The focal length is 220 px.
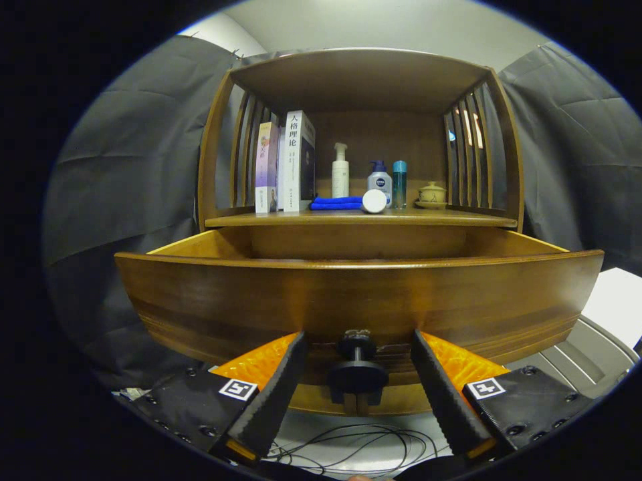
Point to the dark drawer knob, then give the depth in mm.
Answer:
(357, 367), 103 mm

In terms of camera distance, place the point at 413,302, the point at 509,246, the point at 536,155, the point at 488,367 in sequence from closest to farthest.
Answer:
the point at 488,367, the point at 413,302, the point at 509,246, the point at 536,155

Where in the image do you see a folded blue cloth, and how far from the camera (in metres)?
[336,201], 0.474 metres

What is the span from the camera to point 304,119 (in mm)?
429

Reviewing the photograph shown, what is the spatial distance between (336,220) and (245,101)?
16.04 inches

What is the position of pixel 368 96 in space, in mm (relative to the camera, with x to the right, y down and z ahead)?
(103, -455, 464)

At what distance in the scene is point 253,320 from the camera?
14.6 cm

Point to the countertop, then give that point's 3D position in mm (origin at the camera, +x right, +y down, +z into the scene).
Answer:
[464, 218], at (200, -38, 261)

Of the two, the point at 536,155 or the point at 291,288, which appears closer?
the point at 291,288

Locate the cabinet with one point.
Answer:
(357, 73)

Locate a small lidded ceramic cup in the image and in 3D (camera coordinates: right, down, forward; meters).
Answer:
(431, 194), at (0.269, -0.135, 0.483)

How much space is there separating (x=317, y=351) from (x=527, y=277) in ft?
0.56

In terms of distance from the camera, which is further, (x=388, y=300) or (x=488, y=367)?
(x=388, y=300)

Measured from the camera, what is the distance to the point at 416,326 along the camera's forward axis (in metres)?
0.13

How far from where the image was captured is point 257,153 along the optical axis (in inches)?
16.92

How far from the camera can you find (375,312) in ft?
0.42

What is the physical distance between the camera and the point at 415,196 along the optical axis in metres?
0.59

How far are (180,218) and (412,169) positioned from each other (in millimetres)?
870

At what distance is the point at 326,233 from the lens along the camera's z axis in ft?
1.38

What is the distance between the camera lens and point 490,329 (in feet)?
0.39

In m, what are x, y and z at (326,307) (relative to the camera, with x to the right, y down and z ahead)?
(0.002, 0.049, 0.133)

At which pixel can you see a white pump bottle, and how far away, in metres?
(340,172), 0.515 metres

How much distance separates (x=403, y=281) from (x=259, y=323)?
0.11 metres
